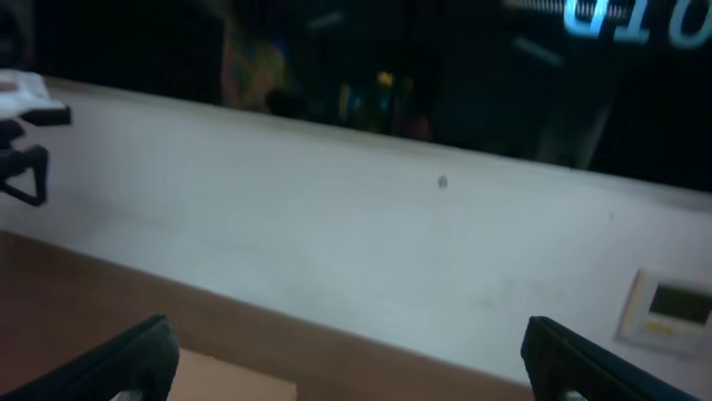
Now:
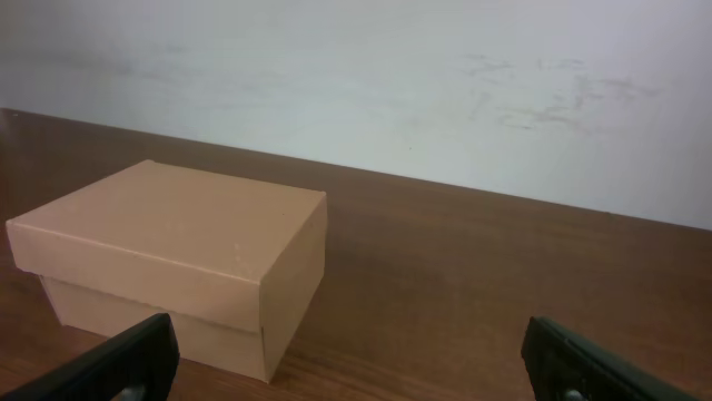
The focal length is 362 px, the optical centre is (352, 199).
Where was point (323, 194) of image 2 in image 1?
[294, 386]
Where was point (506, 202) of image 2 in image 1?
[451, 374]
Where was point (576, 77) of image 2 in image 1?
[504, 276]
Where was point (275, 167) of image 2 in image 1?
[249, 321]
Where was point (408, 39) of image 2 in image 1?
[375, 229]
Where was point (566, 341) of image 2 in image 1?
on the gripper
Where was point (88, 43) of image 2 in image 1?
[101, 189]
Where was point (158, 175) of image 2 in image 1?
hidden
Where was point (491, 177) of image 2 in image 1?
[439, 348]
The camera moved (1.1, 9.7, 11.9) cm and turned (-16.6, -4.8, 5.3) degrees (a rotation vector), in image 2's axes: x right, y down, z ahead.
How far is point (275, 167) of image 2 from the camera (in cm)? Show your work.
Same point in image 1: (249, 321)
Lens distortion: small
Corrected for the turn = (249, 321) rotated by (16.6, 4.8, -5.3) degrees = (292, 218)
Shift in y = 218 - 167 = 51 px
Pixels from centre = 218 - 199 = 19 px
Depth = (focal length * move down - pixels from centre * move ahead) / shift = (362 * 9.7 - 19 * 11.9) / 51 = (3511.4 - 226.1) / 51 = 3285.3 / 51 = 64.4 cm
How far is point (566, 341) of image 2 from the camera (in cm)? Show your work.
Same point in image 1: it moves with the camera, so can't triangulate
Depth by eye ≈ 7.7 cm
